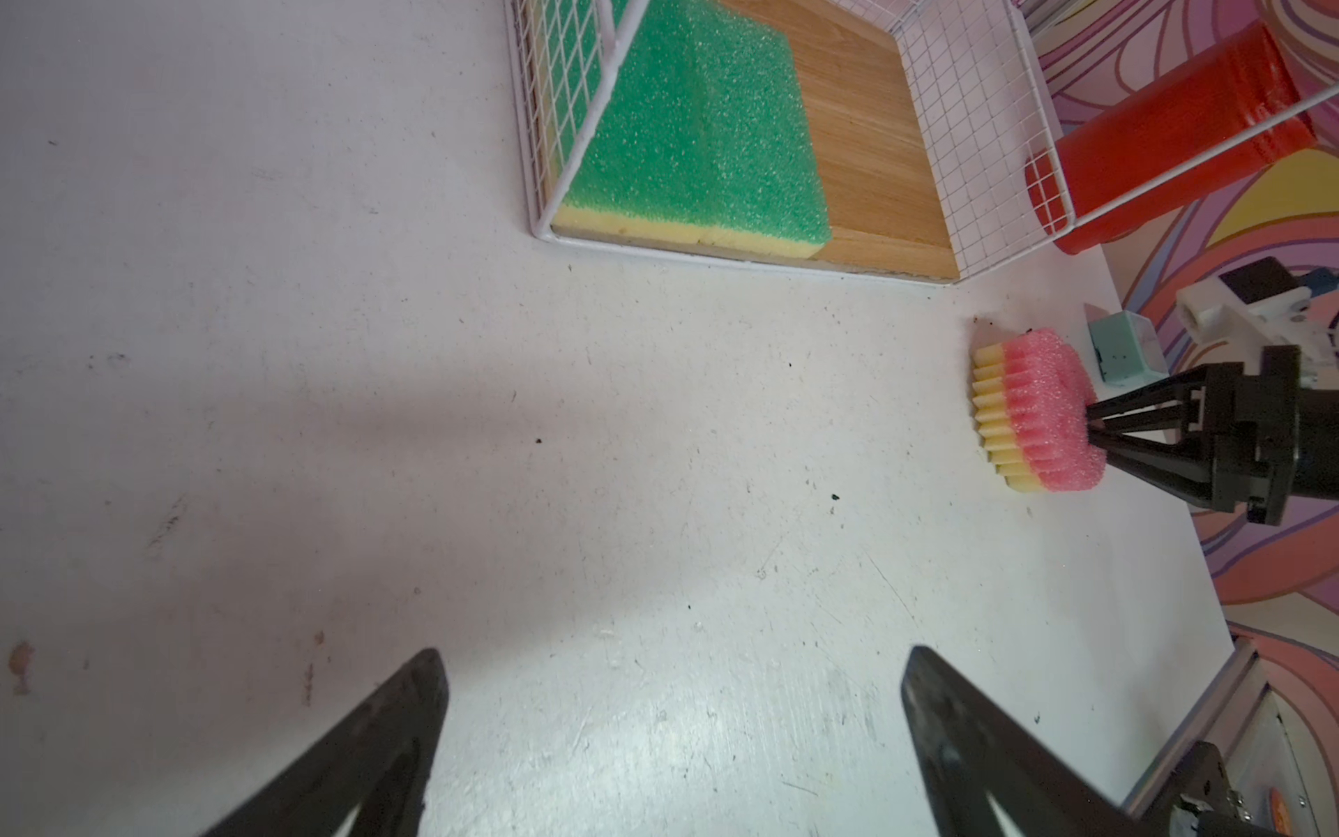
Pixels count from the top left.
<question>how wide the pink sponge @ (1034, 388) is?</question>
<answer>~7.9 cm</answer>
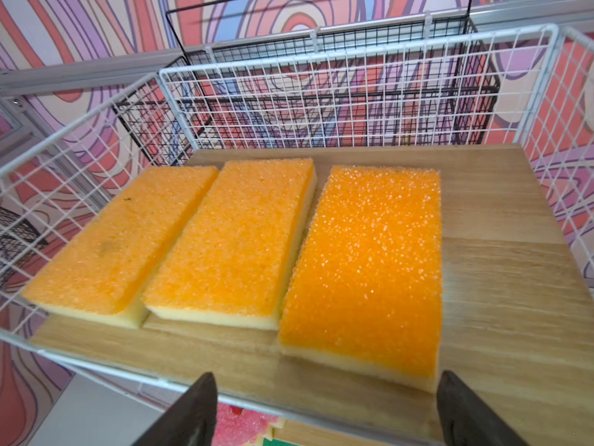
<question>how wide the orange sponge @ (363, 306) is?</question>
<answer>~6.7 cm</answer>
